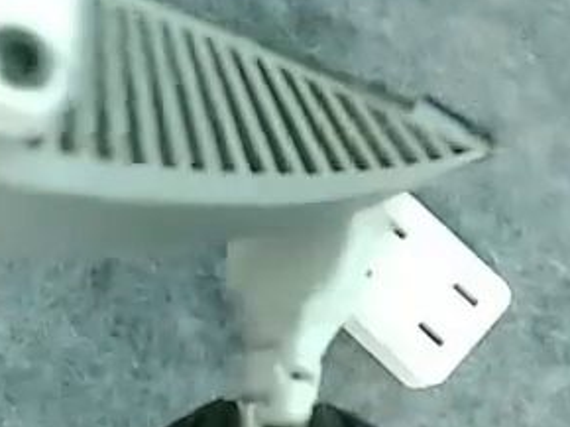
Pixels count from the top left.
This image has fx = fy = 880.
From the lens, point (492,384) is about 205 mm away.
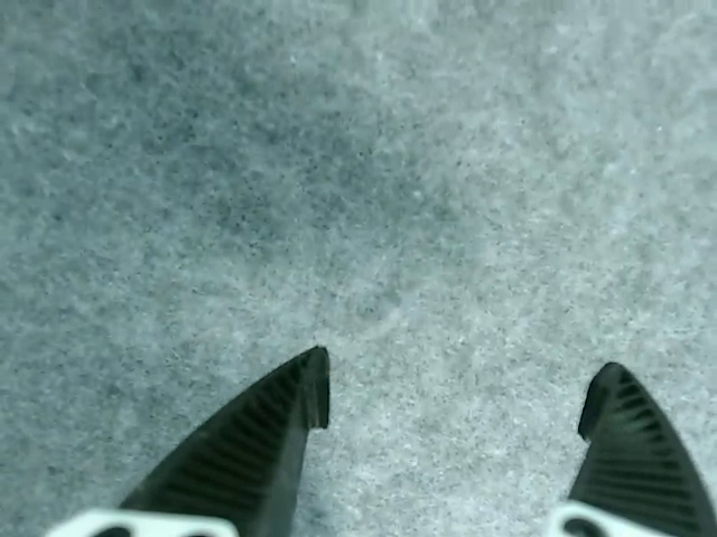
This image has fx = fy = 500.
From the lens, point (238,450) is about 91 mm away.
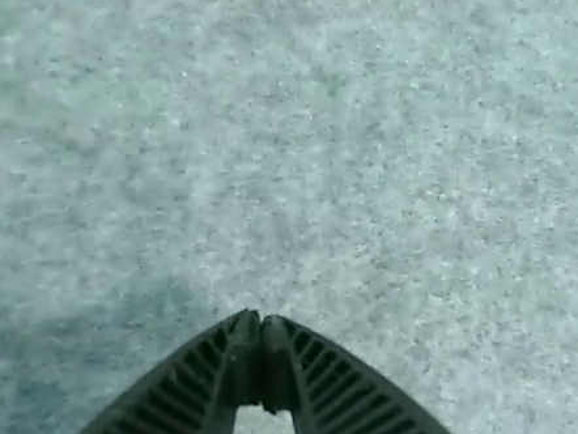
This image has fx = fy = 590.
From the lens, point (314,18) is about 177 mm away.
